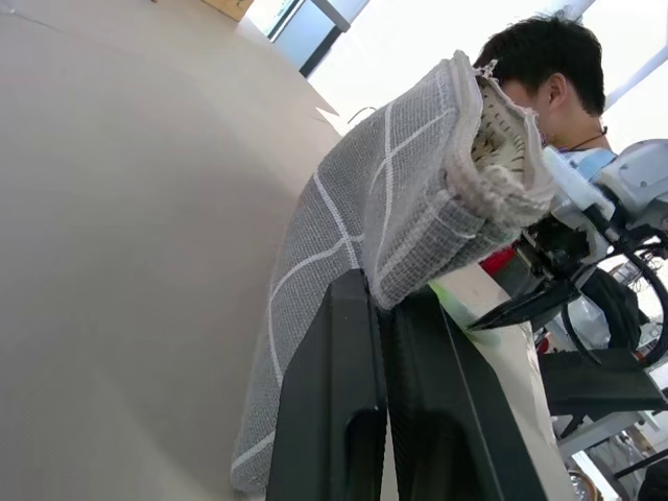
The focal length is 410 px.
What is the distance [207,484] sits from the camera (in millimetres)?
97

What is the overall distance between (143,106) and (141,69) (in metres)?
0.046

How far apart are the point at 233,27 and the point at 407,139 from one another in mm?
513

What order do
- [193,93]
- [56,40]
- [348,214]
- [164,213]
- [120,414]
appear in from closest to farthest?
[120,414], [348,214], [164,213], [56,40], [193,93]

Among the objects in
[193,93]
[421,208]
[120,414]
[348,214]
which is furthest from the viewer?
[193,93]

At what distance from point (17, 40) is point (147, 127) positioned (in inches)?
2.37

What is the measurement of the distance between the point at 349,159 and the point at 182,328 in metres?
0.074

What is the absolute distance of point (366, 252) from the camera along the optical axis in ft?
0.323

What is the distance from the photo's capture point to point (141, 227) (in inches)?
5.91

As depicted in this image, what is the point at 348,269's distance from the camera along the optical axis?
10.1 centimetres

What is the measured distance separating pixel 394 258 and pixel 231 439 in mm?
72

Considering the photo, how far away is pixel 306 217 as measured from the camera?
138 mm

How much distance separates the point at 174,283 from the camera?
14.0 centimetres

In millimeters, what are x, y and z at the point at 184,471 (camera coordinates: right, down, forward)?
(-35, 52, 97)

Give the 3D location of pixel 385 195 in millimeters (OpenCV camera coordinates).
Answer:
(13, -14, 103)

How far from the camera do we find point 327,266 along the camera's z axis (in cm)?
11.8

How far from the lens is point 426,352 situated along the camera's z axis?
0.063 meters

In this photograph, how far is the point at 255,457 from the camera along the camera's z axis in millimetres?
102

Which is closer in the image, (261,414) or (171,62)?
(261,414)

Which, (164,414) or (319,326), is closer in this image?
(319,326)

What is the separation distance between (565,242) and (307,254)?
223mm

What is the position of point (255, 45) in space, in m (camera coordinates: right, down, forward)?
(-0.104, -0.273, 0.548)

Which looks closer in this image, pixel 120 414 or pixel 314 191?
pixel 120 414
